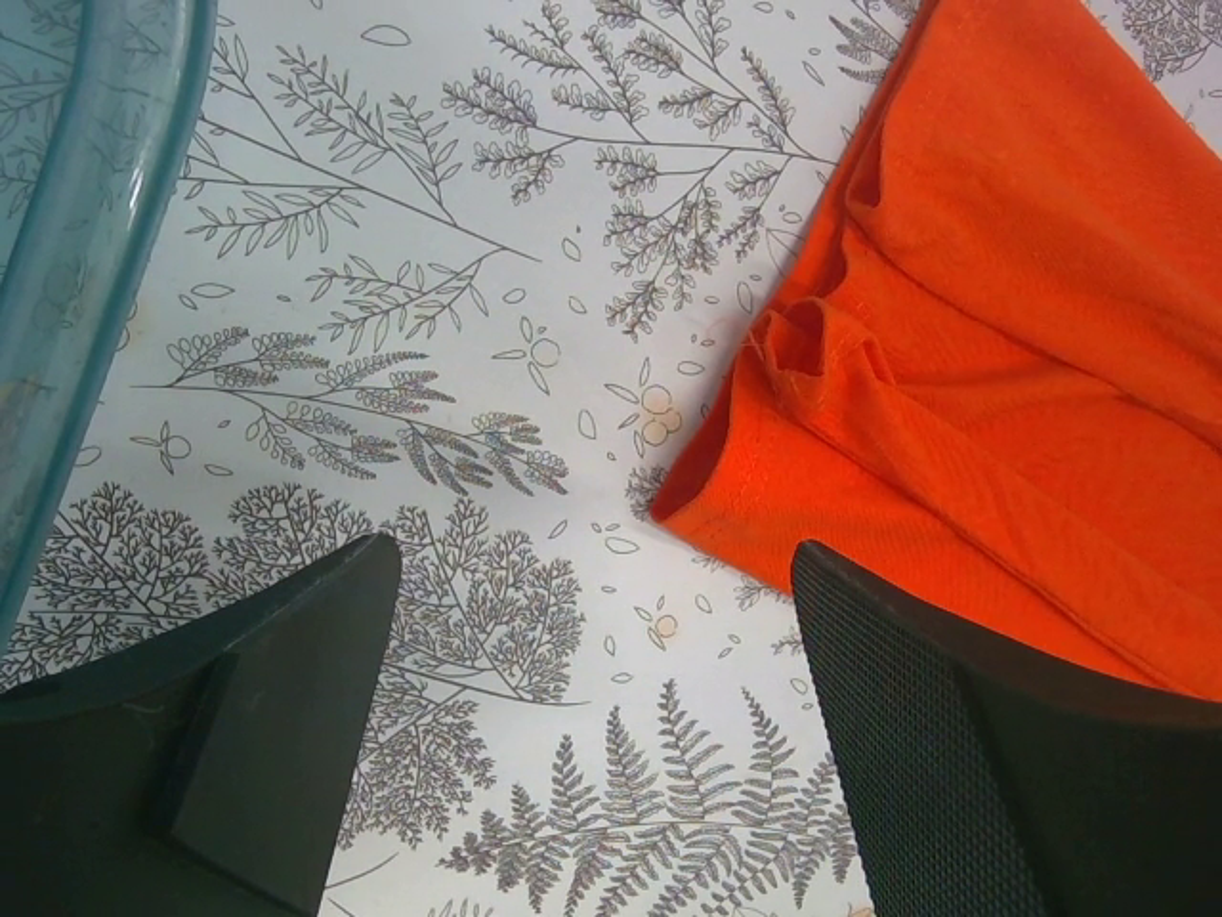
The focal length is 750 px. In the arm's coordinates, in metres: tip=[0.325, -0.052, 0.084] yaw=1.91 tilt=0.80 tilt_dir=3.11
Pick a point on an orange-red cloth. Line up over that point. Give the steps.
Orange-red cloth: at (969, 400)
Spot straight below the gripper: (506, 496)
Gap right in the picture ≈ 0.159 m
Gap up in the picture ≈ 0.026 m
Picture right, in the arm's axes = (cos(yaw), sin(yaw)) = (cos(1.91), sin(1.91)) = (-0.333, 0.943)
Picture up, in the arm's axes = (-sin(yaw), cos(yaw)) = (-0.943, -0.333)
Move = gap right · picture right + gap up · picture up = 0.159 · (-0.333, 0.943) + 0.026 · (-0.943, -0.333) = (-0.077, 0.141) m
Target = tip + move = (0.325, -0.052) + (-0.077, 0.141) = (0.248, 0.089) m
Length of the move = √((-0.077)² + 0.141²) = 0.161 m
Lined up already (within 0.02 m)? 0.161 ≥ 0.02, so no
